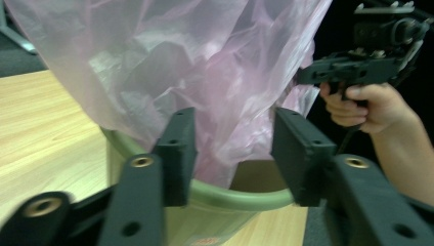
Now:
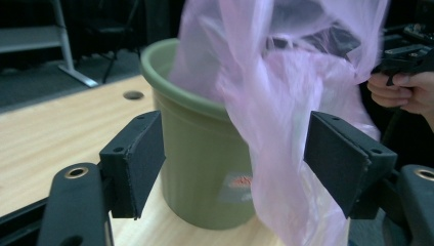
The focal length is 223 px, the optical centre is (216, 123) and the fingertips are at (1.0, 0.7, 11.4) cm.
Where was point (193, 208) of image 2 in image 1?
out of view
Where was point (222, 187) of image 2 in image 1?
[184, 244]
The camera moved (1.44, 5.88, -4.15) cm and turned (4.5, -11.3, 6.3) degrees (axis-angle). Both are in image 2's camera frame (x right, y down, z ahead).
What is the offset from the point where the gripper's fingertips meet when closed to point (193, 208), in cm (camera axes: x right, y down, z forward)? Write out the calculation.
Match in image 1: out of view, so can't triangulate
Depth ≈ 27.5 cm
Right of the camera = (x - centre x) * depth / focal length = (193 - 216) * 27.5 / 223 = -2.8 cm
Down from the camera = (y - centre y) * depth / focal length = (208 - 123) * 27.5 / 223 = 10.5 cm
Offset = (right, down, depth) - fingertips = (-2.8, 10.5, 27.5) - (1.0, 0.7, 11.4) = (-3.8, 9.8, 16.1) cm
If I closed now, would that point be between the fingertips? no
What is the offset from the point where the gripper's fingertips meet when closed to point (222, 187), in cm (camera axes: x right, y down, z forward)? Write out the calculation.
Match in image 1: (184, 244)
Lens distortion: small
Corrected for the turn = (184, 244) rotated by (-4.5, 11.3, -6.3) degrees = (243, 268)
Shift in y = 268 - 187 = 81 px
Pixels from centre = 268 - 123 = 145 px
Depth = (focal length * move down - pixels from centre * move ahead) / shift = (223 * 5.88 - 145 * (-4.15)) / 81 = (1311.24 - (-601.75)) / 81 = 1912.99 / 81 = 23.6 cm
Right of the camera = (x - centre x) * depth / focal length = (222 - 216) * 23.6 / 223 = 0.6 cm
Down from the camera = (y - centre y) * depth / focal length = (187 - 123) * 23.6 / 223 = 6.8 cm
Offset = (right, down, depth) - fingertips = (0.6, 6.8, 23.6) - (1.0, 0.7, 11.4) = (-0.4, 6.1, 12.2) cm
If I closed now, would that point be between the fingertips? no
